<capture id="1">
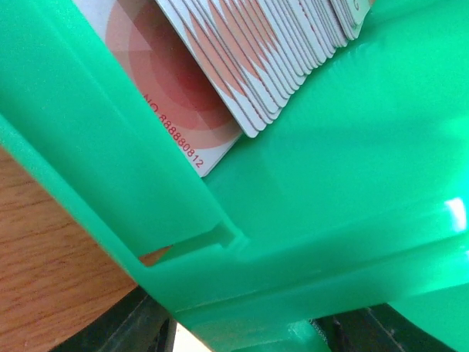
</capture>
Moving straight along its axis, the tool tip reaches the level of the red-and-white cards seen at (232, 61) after 0.03 meters.
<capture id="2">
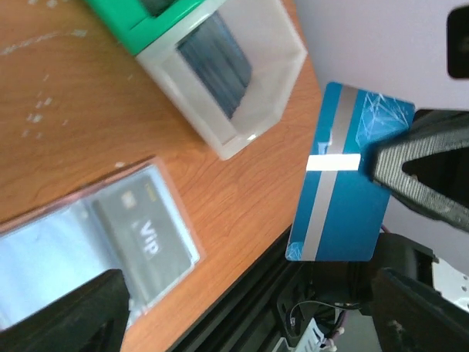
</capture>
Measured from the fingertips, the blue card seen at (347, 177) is 0.08 meters away.
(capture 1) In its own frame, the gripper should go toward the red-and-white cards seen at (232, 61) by 0.01 meters left and 0.06 meters up.
